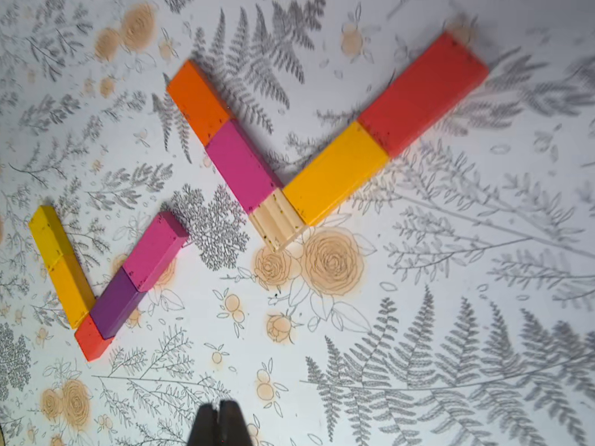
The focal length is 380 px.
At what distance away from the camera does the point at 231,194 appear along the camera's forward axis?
0.283 metres

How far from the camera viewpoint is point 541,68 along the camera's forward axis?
223 millimetres

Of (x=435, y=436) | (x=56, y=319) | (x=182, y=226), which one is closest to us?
(x=435, y=436)

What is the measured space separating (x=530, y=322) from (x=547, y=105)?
0.336 feet

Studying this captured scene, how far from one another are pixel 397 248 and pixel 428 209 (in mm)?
27

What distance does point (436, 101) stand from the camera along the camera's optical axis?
0.741ft

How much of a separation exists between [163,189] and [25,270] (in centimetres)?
21.5

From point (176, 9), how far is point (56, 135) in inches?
7.08

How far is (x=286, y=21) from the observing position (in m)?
0.267

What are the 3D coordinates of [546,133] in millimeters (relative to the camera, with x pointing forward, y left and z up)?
(223, -120, 43)

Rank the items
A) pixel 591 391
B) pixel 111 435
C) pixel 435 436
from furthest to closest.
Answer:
pixel 111 435 → pixel 435 436 → pixel 591 391

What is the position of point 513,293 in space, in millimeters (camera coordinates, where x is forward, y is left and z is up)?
(228, -107, -33)

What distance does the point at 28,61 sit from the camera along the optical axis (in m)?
0.370

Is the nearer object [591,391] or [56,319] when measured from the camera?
[591,391]

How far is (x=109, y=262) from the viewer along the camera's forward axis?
0.327 metres

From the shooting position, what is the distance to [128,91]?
1.043 ft

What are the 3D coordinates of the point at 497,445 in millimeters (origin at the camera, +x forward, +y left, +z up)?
(231, -99, -107)

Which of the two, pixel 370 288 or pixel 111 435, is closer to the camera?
pixel 370 288

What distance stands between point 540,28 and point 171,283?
0.276 meters

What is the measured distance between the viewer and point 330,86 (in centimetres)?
25.8

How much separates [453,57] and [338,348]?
17.0 cm

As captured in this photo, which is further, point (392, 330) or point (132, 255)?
point (132, 255)

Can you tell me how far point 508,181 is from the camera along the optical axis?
228mm
